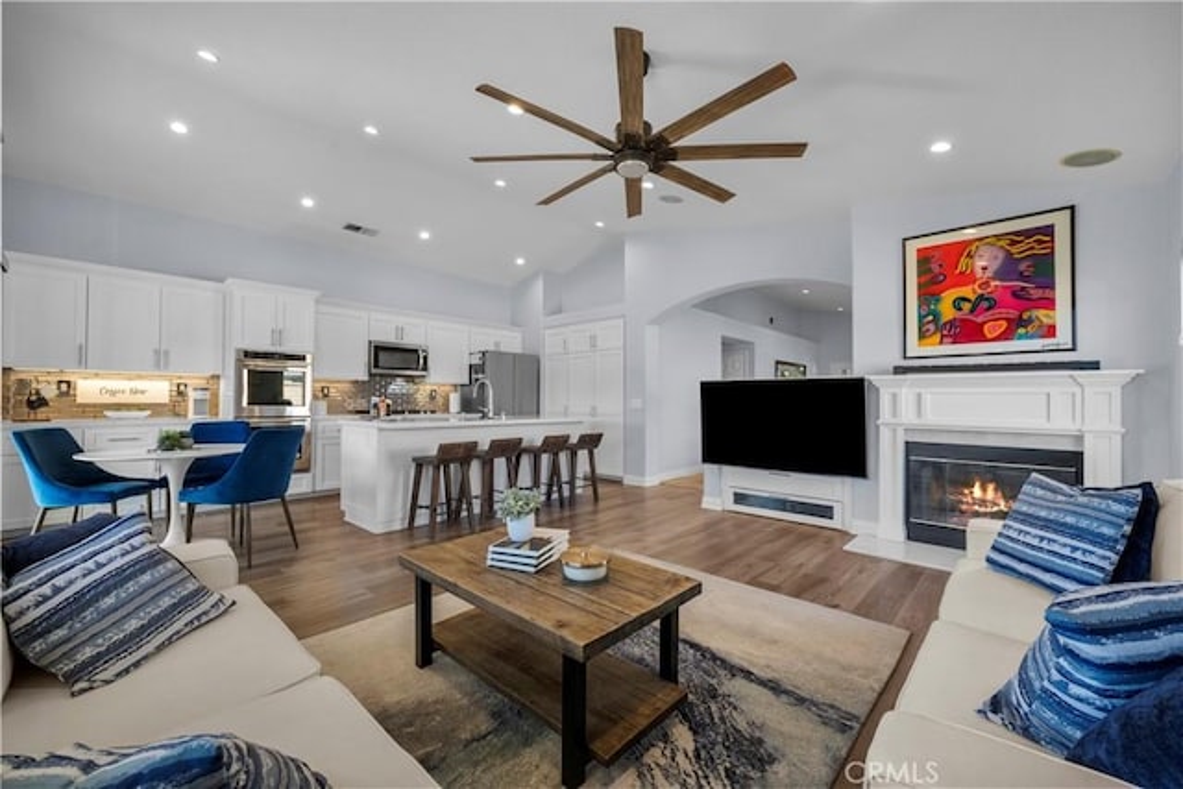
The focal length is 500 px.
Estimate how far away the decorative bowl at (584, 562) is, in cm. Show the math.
Endpoints: (560, 564), (608, 564)
Physical size: about 18.1 cm
Size in the image = 608 - 560 = 48 px
Depth = focal length * physical size / size in the image = 500 * 18.1 / 48 = 188.5 cm
